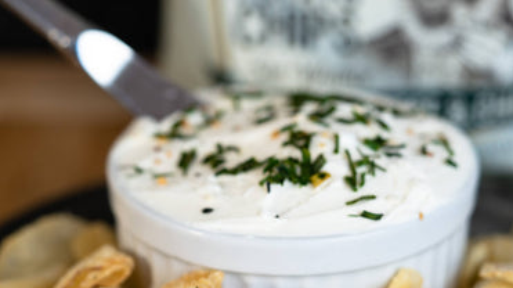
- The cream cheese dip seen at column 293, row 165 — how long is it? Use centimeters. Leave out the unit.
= 9.5
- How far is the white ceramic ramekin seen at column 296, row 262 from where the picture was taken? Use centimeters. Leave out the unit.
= 37.1
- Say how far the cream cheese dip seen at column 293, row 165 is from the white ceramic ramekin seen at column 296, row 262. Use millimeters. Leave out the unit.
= 28
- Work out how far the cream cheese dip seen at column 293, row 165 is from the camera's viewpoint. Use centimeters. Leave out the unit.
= 38.5
